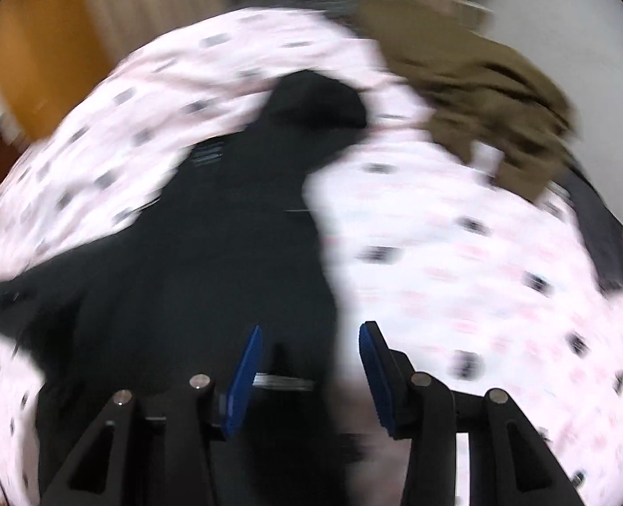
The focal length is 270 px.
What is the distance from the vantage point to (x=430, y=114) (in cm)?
37.6

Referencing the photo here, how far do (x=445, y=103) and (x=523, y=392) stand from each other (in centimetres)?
43.1

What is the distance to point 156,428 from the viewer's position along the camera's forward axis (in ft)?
0.198

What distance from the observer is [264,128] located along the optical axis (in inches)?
13.86

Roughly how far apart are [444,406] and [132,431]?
3.53 inches

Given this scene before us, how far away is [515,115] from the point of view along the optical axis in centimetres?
29.8

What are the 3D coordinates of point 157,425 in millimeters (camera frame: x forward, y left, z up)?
(60, 47, -52)

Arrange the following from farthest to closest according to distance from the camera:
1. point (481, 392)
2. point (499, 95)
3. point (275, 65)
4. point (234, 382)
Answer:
point (275, 65) → point (499, 95) → point (481, 392) → point (234, 382)

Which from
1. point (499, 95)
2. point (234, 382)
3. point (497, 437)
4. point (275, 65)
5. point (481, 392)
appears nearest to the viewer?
point (497, 437)

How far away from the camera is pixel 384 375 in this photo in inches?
3.17

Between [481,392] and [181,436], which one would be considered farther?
[481,392]

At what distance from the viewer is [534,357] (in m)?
0.175

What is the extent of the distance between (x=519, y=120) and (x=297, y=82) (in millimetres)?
362

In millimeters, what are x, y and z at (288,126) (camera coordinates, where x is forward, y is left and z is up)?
(353, 33, 180)

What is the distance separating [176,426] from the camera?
5.5 cm

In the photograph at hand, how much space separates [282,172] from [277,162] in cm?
2.0

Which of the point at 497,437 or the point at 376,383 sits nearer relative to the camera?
the point at 497,437

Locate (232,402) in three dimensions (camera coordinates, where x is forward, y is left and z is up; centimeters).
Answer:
(7.1, 2.4, -4.5)

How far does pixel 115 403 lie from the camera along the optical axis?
58mm

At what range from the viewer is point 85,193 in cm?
39.7

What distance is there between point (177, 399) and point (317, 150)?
1.099 feet

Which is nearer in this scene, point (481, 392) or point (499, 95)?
point (481, 392)

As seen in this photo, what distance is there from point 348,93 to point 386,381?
39.0cm
